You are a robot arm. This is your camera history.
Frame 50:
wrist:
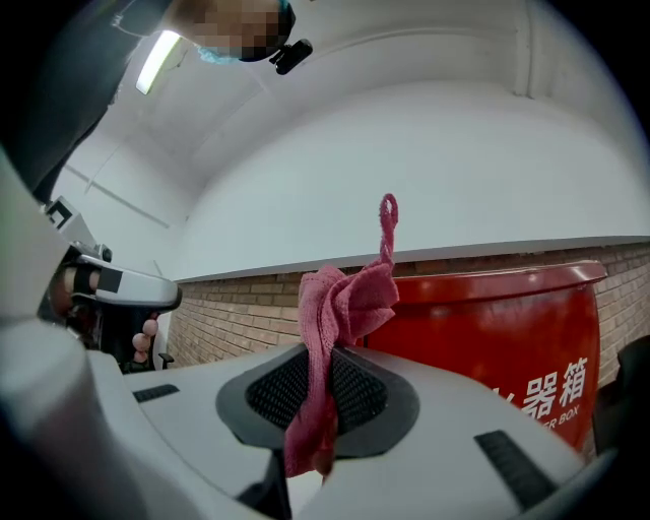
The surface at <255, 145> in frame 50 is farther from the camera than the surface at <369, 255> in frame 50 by 78.1 cm.
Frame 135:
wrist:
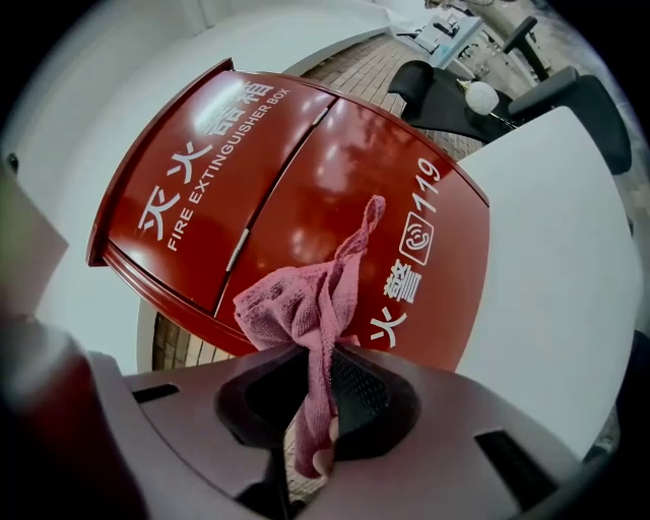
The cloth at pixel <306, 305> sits 10.2 cm from the camera.
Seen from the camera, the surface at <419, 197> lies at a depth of 13.9 cm.
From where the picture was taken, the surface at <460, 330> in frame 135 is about 14.4 cm away.
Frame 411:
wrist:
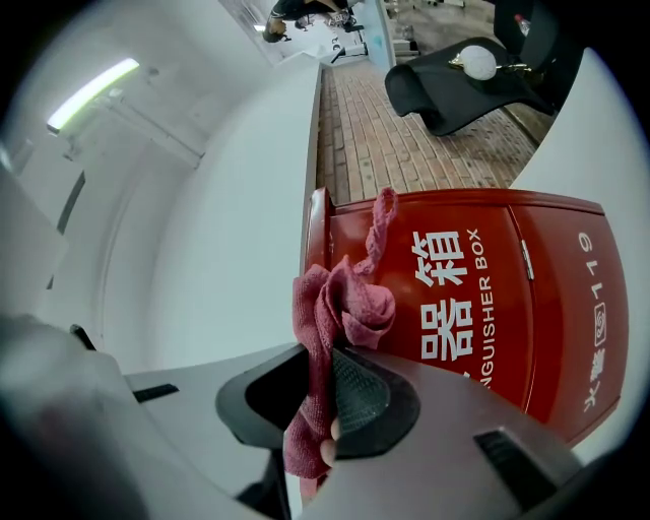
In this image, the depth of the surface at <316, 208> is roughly 14.9 cm.
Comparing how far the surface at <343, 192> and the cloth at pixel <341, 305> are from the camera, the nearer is the cloth at pixel <341, 305>.
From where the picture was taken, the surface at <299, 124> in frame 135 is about 12.2 cm away.
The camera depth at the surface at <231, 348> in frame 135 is 10.3 cm.
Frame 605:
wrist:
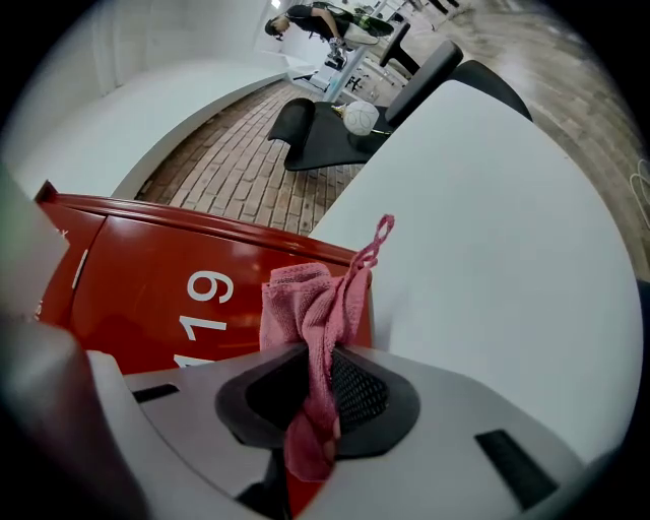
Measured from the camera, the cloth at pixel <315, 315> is 10.1 cm away.
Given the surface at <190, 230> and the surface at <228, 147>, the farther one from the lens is the surface at <228, 147>.
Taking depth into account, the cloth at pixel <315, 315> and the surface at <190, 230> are 12.6 cm apart.
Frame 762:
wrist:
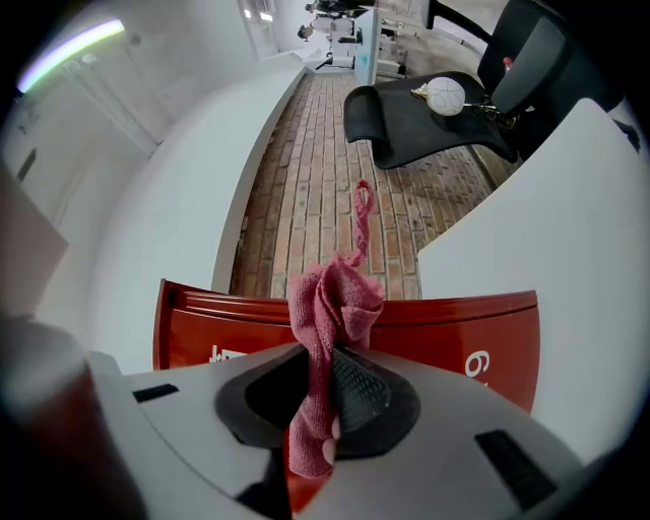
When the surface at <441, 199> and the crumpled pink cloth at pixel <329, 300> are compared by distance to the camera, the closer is the crumpled pink cloth at pixel <329, 300>.
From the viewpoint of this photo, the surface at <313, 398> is 9.1 cm away.
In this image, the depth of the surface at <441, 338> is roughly 10.8 cm.
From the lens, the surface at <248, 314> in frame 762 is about 12.6 cm away.
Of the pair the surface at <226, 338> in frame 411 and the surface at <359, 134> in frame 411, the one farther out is the surface at <359, 134> in frame 411.
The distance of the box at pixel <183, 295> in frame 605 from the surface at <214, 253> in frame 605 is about 4.0 cm.
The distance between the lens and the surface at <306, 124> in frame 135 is 12.3 cm.
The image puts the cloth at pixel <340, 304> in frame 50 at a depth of 10.1 cm.
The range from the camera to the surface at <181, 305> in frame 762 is 13.1 cm.
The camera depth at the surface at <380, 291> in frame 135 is 12.5 cm.
